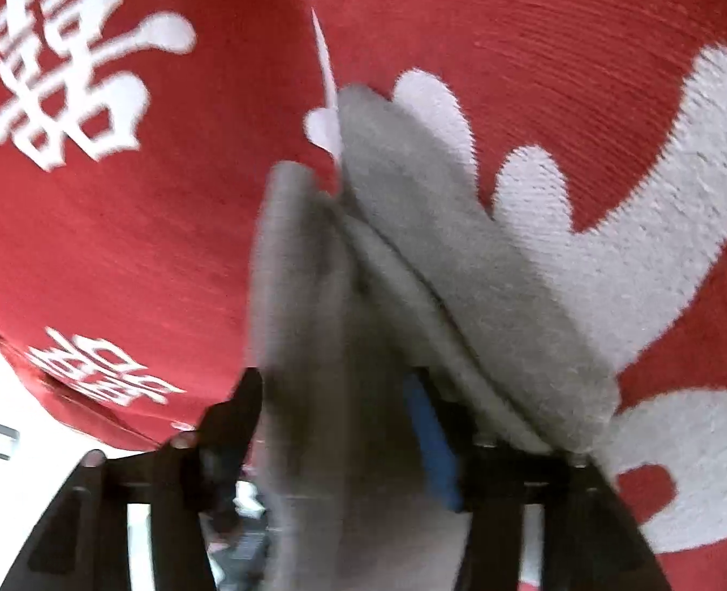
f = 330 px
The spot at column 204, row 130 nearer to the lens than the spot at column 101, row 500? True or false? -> false
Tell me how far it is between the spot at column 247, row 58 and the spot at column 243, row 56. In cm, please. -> 0.3 centimeters
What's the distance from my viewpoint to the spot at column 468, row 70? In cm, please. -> 6.8 centimeters
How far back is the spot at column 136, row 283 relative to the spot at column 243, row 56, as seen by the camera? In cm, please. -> 10.1 centimeters
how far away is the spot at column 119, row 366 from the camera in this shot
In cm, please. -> 36.8 centimeters
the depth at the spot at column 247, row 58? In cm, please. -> 16.2 centimeters
